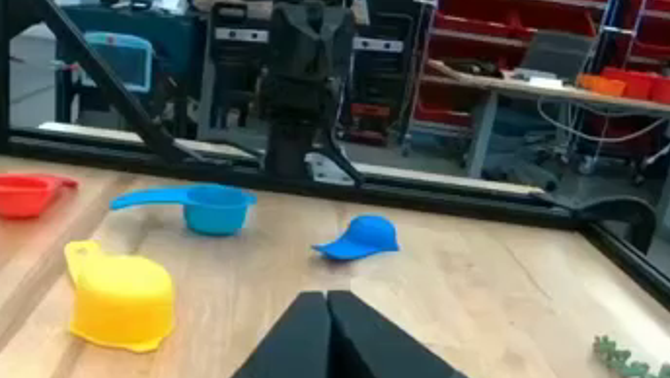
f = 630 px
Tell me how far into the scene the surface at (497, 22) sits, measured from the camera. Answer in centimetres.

Estimated at 406 cm.

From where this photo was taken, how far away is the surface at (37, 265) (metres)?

0.47 m, roughly.

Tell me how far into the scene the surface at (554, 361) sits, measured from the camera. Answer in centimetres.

Roughly 47 cm.

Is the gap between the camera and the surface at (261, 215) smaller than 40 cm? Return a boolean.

false

